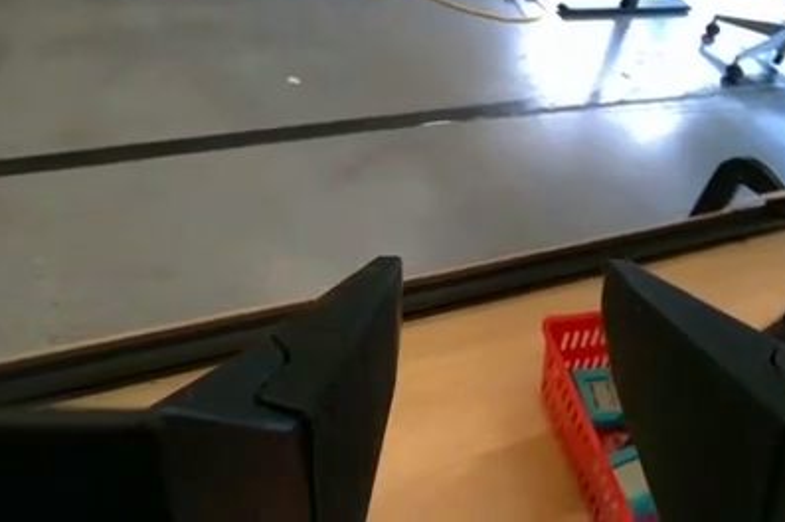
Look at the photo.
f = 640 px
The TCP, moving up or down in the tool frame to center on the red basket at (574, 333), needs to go 169 mm down.
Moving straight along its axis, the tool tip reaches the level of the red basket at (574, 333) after 239 mm.
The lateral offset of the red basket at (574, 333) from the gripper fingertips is 71 mm to the right.
